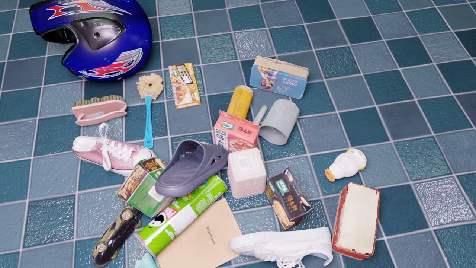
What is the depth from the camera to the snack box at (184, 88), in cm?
105.0
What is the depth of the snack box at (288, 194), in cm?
81.9
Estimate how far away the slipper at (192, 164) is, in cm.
82.5
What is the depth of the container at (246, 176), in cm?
86.2
